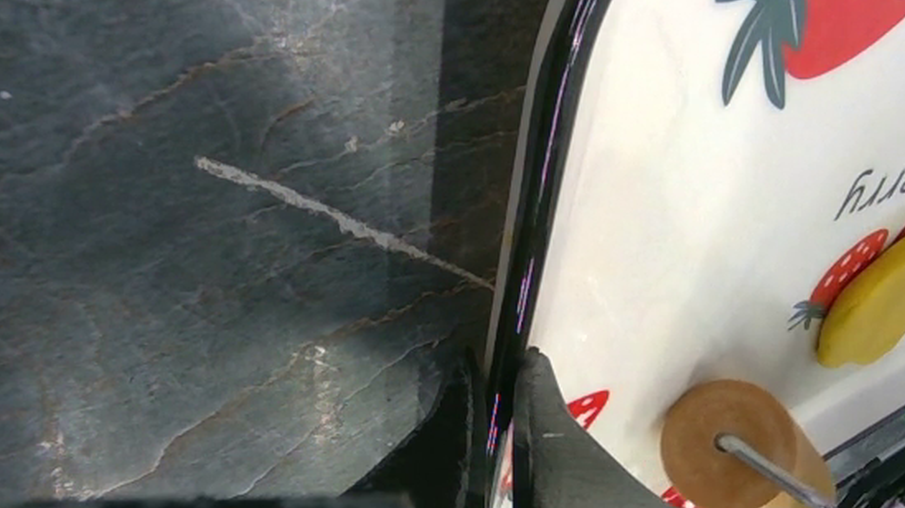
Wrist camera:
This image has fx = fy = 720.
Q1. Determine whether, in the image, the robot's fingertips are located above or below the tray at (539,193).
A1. below

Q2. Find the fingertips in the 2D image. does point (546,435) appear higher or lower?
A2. lower

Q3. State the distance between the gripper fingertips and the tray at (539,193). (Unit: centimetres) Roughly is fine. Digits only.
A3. 5

